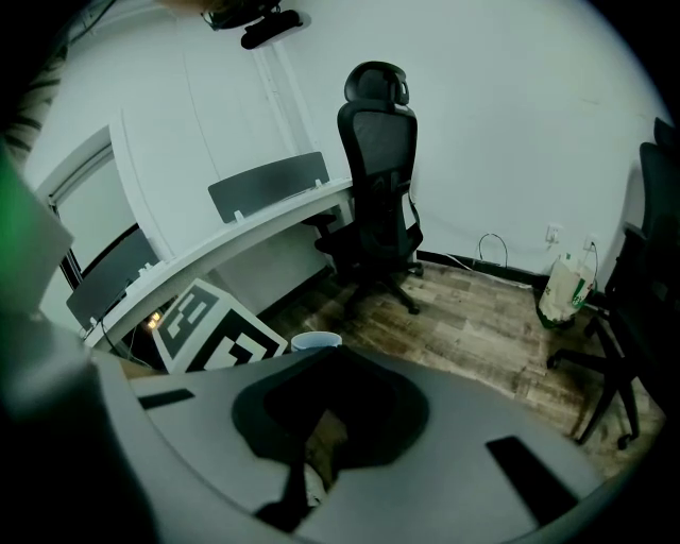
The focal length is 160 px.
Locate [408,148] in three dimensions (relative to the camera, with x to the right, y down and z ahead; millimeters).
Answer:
(340, -585, 637)

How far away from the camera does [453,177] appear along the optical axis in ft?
2.537

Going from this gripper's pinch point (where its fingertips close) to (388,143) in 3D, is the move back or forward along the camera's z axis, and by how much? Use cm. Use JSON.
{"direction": "forward", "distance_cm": 43.7}

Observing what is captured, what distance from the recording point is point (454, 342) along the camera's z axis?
0.649 meters

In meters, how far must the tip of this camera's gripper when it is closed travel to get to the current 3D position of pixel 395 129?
0.791

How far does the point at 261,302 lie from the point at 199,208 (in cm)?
77.6

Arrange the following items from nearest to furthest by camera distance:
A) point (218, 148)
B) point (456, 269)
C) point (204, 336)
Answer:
point (204, 336), point (218, 148), point (456, 269)

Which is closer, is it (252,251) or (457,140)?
(457,140)

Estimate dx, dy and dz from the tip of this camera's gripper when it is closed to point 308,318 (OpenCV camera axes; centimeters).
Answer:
(-20.9, 30.6, 102.1)

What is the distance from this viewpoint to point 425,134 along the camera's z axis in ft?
2.385

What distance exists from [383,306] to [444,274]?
0.532m

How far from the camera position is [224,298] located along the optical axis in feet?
0.310

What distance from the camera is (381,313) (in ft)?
3.164

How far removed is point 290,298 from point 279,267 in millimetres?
289

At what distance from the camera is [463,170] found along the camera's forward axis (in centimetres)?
70.2

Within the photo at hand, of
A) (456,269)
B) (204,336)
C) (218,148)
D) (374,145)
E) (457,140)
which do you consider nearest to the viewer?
(204,336)

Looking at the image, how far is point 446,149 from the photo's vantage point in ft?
2.284

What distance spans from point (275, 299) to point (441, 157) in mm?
1513

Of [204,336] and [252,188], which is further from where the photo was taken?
[252,188]

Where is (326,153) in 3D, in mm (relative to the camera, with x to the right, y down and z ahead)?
(-92, -914, 1116)

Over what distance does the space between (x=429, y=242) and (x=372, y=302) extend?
645 mm

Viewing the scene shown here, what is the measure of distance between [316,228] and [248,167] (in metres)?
0.688

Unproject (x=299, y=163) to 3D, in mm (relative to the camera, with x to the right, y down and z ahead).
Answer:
(-266, -717, 962)

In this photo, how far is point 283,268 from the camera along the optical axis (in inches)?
47.63

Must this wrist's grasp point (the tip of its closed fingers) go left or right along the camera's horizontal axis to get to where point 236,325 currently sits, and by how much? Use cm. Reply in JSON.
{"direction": "left", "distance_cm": 6.4}

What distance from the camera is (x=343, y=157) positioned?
3.691ft
